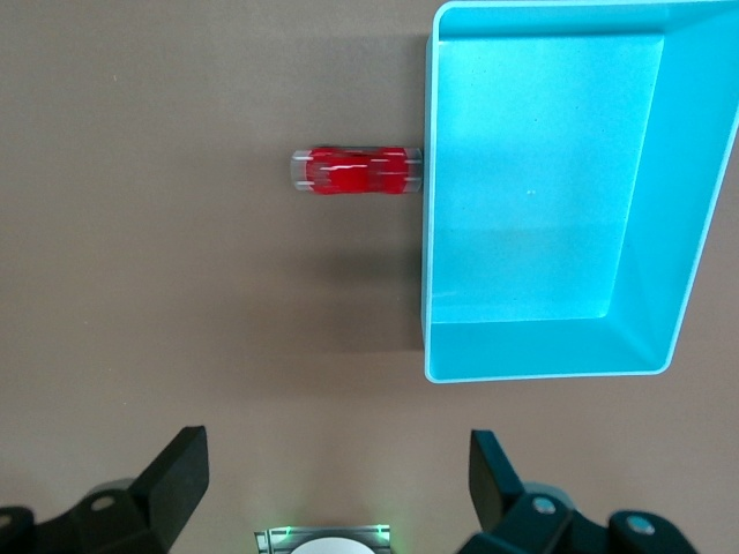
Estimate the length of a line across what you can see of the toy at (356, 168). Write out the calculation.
Physical size ≈ 4.5 cm
Endpoints: (356, 148), (356, 193)
Apparent size = 193 - 148 = 45 px
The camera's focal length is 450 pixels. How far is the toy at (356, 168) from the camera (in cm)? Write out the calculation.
Distance = focal length · physical size / apparent size = 450 · 4.5 / 45 = 45.0 cm
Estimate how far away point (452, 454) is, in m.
0.597
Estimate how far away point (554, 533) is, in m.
0.095
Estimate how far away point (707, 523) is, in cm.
66.6
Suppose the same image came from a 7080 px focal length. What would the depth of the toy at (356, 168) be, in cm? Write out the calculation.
Distance = focal length · physical size / apparent size = 7080 · 4.5 / 45 = 708.0 cm
